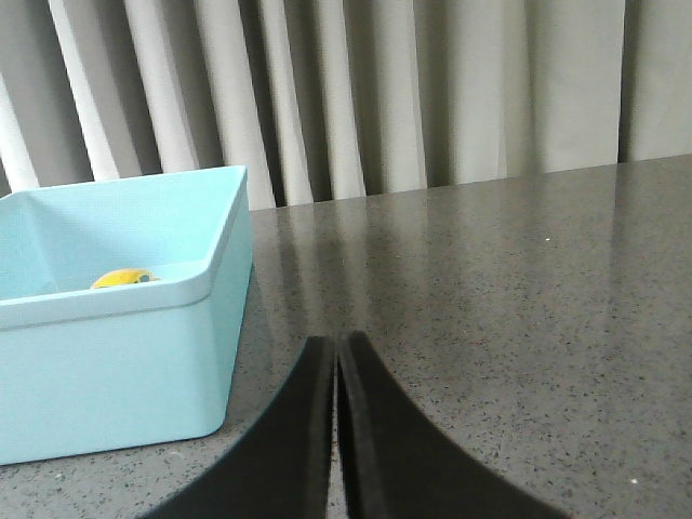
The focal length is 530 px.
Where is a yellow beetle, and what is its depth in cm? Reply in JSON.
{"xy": [125, 276], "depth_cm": 45.6}
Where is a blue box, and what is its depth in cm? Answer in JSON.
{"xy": [125, 364], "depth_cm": 27.9}
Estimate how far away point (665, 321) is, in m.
0.375
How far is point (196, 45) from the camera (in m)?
0.743
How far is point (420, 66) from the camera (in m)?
0.734
